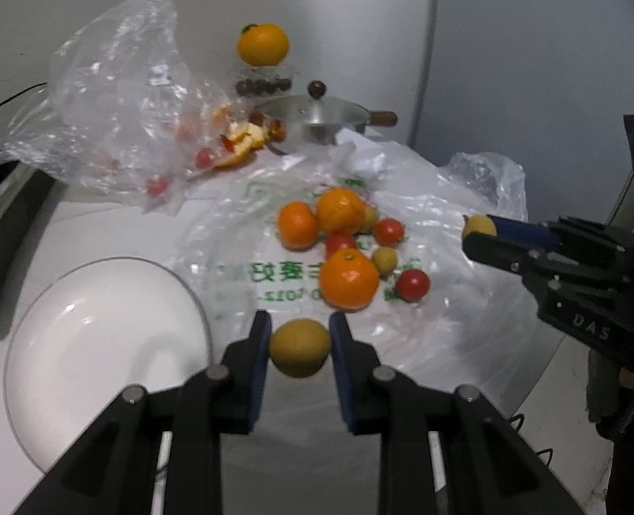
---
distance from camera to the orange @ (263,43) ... 38.2 centimeters
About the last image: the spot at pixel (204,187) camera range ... 32.2 centimeters
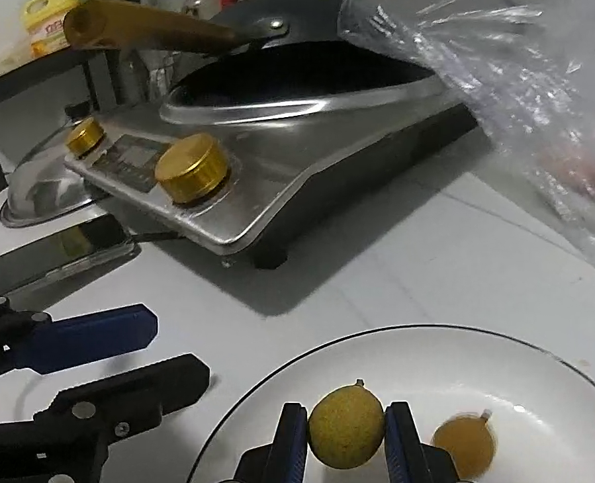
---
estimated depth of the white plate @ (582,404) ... 12.4 centimeters
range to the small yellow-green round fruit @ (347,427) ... 10.4 centimeters
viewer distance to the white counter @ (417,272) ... 25.1 centimeters
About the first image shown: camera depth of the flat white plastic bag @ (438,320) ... 20.5 centimeters
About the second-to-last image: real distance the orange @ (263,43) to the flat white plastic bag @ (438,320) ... 49.5 centimeters
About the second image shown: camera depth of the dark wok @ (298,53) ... 35.8 centimeters
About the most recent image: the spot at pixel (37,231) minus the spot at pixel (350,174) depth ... 15.5 centimeters
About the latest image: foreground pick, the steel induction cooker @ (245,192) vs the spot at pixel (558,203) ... The steel induction cooker @ (245,192)
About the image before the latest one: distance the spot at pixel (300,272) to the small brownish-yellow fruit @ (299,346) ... 13.2 centimeters
